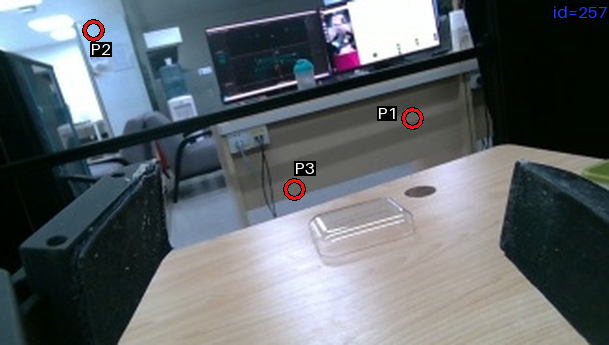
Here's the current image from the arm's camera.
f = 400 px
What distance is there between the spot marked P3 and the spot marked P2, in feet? Roughly 10.3 feet.
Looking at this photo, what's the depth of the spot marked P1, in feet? Roughly 5.4 feet.
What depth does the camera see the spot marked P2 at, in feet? Roughly 12.0 feet.
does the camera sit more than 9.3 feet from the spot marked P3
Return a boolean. False
